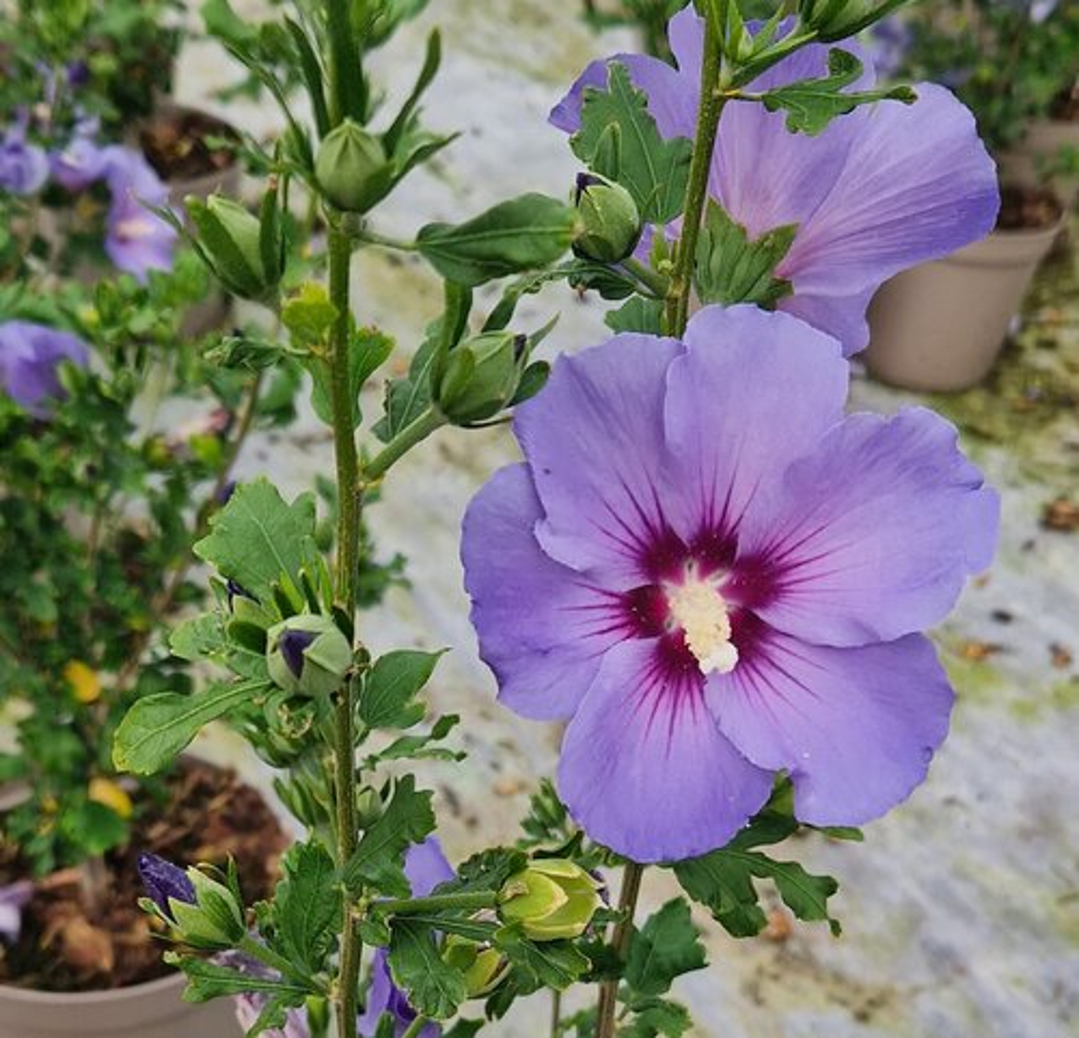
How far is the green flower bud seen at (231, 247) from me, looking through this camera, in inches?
Approx. 15.2 in

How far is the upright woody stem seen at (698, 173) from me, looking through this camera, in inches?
Approx. 16.2 in

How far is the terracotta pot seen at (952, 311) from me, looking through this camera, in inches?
Approx. 52.6 in

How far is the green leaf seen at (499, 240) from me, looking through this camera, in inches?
Approx. 14.5 in

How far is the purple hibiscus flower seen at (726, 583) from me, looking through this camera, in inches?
Approx. 17.4 in

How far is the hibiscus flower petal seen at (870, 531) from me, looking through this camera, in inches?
Approx. 16.3 in

